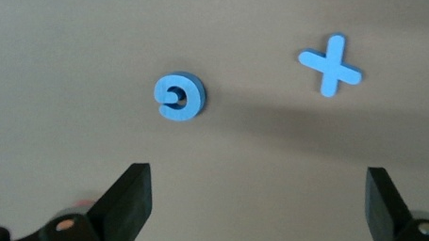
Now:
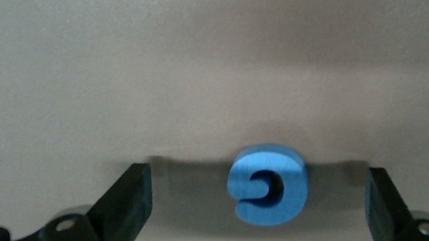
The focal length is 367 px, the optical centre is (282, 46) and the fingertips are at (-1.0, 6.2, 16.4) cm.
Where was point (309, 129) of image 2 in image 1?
[205, 64]
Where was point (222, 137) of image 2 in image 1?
[154, 66]
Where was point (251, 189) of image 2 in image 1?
[167, 97]
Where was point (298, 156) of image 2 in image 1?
[198, 81]
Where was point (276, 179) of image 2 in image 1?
[182, 92]
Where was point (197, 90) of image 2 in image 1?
[139, 35]
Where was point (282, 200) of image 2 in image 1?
[186, 106]
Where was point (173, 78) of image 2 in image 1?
[126, 26]
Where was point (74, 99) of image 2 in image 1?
[70, 36]
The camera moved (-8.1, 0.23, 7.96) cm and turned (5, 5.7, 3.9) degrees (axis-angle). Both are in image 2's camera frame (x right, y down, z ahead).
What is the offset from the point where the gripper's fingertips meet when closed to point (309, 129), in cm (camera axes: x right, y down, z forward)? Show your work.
Same point in image 1: (205, 64)
Lens distortion: small
Without the rotation = (205, 64) rotated by (-5, -5.7, -3.9) degrees = (168, 104)
Shift in x = 168 - 309 = -141 px
Pixels from centre = 168 - 282 = -114 px
Depth = (focal length * move right - pixels from centre * move ahead) / shift = (367 * (-8.1) - (-114) * 7.96) / (-141) = (-2972.7 - (-907.44)) / (-141) = -2065.26 / (-141) = 14.6 cm
Right of the camera = (x - centre x) * depth / focal length = (309 - 282) * 14.6 / 367 = 1.1 cm
Down from the camera = (y - centre y) * depth / focal length = (129 - 46) * 14.6 / 367 = 3.3 cm
Offset = (right, down, depth) - fingertips = (1.1, 3.3, 14.6) - (-1.0, 6.2, 16.4) = (2.1, -2.9, -1.8) cm
Between the fingers? no
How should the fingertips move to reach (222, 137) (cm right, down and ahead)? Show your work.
Same point in image 1: (154, 66)
Lens distortion: small
Without the rotation = (154, 66) rotated by (-5, -5.7, -3.9) degrees = (113, 110)
Shift in x = 113 - 222 = -109 px
Pixels from centre = 113 - 282 = -169 px
Depth = (focal length * move right - pixels from centre * move ahead) / shift = (367 * (-8.1) - (-169) * 7.96) / (-109) = (-2972.7 - (-1345.24)) / (-109) = -1627.46 / (-109) = 14.9 cm
Right of the camera = (x - centre x) * depth / focal length = (222 - 282) * 14.9 / 367 = -2.4 cm
Down from the camera = (y - centre y) * depth / focal length = (137 - 46) * 14.9 / 367 = 3.7 cm
Offset = (right, down, depth) - fingertips = (-2.4, 3.7, 14.9) - (-1.0, 6.2, 16.4) = (-1.4, -2.5, -1.5) cm
Between the fingers? no
